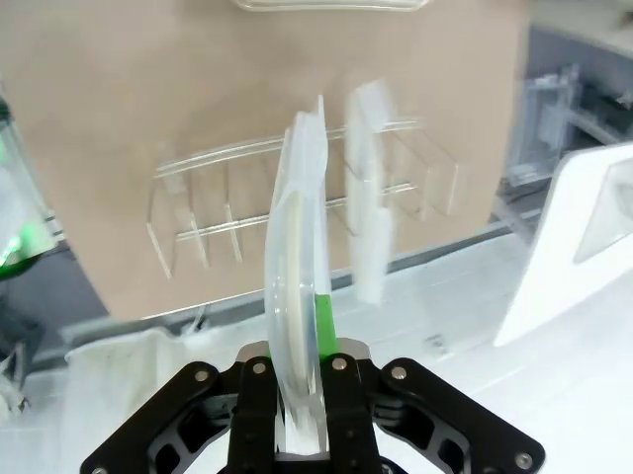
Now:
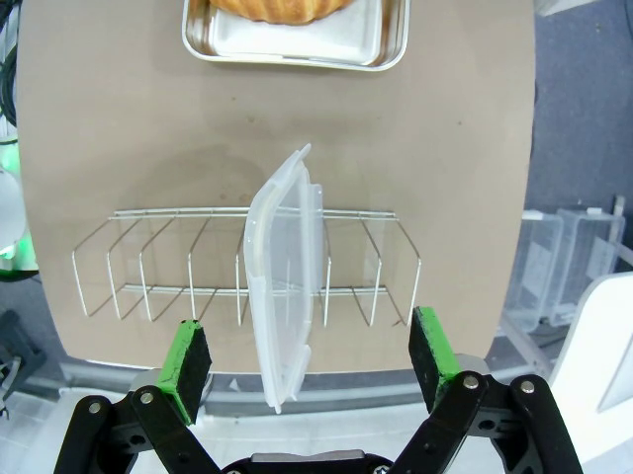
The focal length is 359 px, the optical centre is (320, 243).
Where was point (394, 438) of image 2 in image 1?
[387, 308]
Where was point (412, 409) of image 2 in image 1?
[396, 277]
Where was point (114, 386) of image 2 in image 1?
[115, 330]
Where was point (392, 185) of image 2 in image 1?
[413, 98]
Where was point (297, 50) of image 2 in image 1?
out of view
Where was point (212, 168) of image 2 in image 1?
[253, 107]
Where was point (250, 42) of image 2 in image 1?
out of view
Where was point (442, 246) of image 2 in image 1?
[454, 143]
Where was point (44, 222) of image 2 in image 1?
[71, 204]
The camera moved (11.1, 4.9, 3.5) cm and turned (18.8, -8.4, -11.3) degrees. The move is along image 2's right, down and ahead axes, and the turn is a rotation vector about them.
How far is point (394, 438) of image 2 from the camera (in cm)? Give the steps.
Same point in image 1: (387, 308)
Lens distortion: too large to triangulate
Depth by eye: about 146.3 cm
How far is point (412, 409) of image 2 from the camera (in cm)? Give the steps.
Same point in image 1: (396, 277)
Lens distortion: too large to triangulate
Depth by eye: about 164.1 cm
